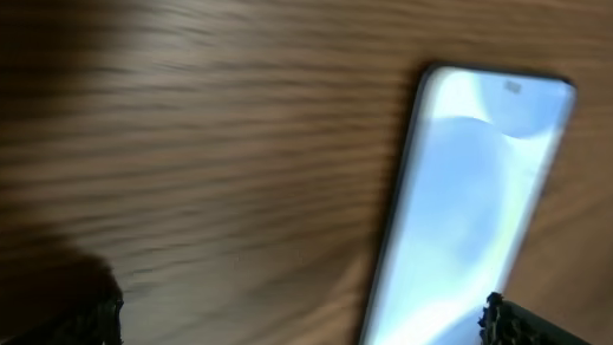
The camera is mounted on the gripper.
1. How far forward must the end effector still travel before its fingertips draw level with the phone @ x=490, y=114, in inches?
2.0 in
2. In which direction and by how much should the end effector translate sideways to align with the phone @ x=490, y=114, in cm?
6.2 cm right
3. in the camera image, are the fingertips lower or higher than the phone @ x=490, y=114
lower
